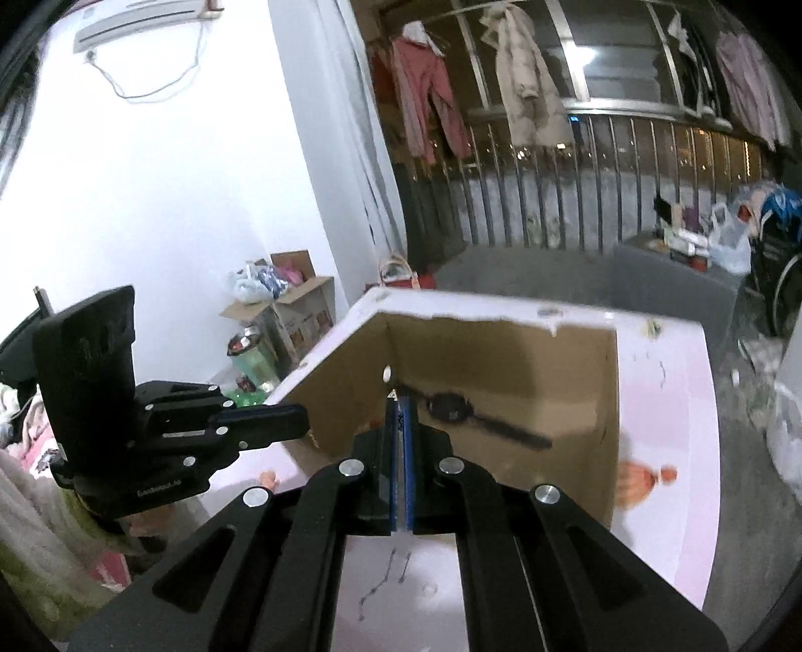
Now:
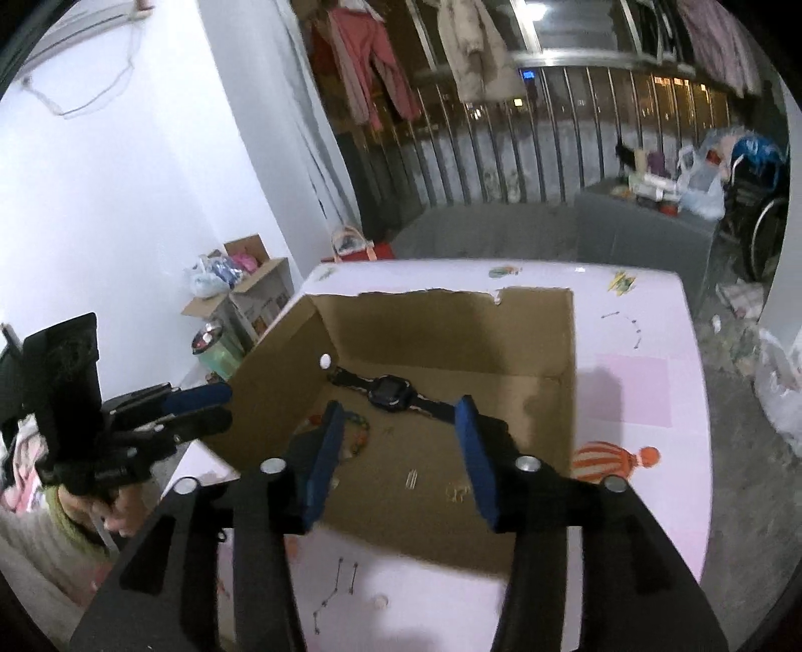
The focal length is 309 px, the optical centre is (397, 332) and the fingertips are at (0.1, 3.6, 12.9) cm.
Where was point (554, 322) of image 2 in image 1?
[599, 358]
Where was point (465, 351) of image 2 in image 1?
[518, 377]
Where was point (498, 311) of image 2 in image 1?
[551, 344]
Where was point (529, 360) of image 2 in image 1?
[574, 390]
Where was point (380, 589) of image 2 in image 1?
[431, 579]
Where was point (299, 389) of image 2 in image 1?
[360, 397]
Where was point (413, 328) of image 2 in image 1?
[474, 352]
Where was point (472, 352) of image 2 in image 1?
[524, 379]
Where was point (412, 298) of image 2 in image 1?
[480, 325]
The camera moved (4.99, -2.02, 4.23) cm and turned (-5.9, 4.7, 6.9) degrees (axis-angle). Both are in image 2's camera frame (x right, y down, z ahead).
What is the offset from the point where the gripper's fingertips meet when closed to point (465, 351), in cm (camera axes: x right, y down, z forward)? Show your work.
Match in image 1: (518, 377)
Lens distortion: too large to triangulate
Estimated depth ≈ 32.4 cm
Right of the camera ≈ 7.3 cm
Down from the camera ≈ 2.1 cm
Offset = (right, down, depth) - fingertips = (7.3, 2.1, 32.4) - (0.1, 3.6, 12.9) = (7.2, -1.5, 19.5) cm
Between the fingers? no
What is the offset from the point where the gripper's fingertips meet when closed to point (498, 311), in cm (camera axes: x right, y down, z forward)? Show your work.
Match in image 1: (551, 344)
Lens distortion: too large to triangulate
Estimated depth ≈ 27.3 cm
Right of the camera ≈ 9.4 cm
Down from the camera ≈ -1.9 cm
Offset = (right, down, depth) - fingertips = (9.4, -1.9, 27.3) - (0.1, 3.6, 12.9) = (9.3, -5.5, 14.4) cm
Between the fingers? no
